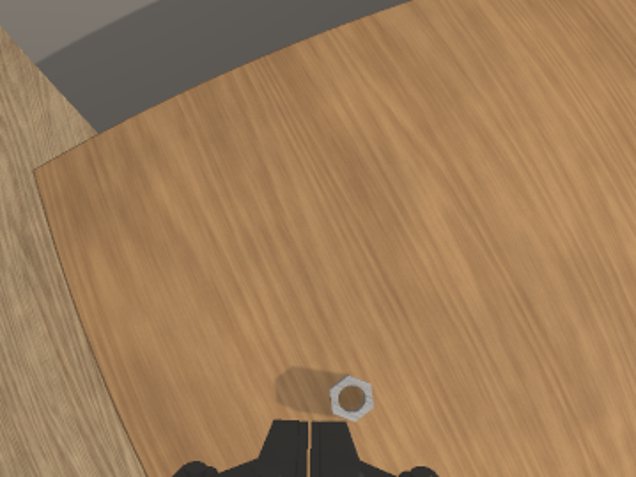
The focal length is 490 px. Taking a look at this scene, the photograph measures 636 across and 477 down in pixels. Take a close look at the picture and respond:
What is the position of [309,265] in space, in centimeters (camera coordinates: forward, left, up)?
(20.2, 0.4, -1.1)

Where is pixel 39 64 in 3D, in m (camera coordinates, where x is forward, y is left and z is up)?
(0.309, 0.207, 0.130)

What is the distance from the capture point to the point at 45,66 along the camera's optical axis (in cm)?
31.4

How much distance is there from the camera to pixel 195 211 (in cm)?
20.6

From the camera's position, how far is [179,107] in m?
0.22

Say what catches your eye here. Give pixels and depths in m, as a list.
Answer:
- nut [360, 408]: 0.182 m

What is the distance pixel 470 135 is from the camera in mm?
216

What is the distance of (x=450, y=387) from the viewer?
191 millimetres

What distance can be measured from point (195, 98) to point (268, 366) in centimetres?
12.6

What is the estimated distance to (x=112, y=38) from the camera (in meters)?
0.33

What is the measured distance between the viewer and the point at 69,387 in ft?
2.65

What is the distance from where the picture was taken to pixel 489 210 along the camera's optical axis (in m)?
0.21
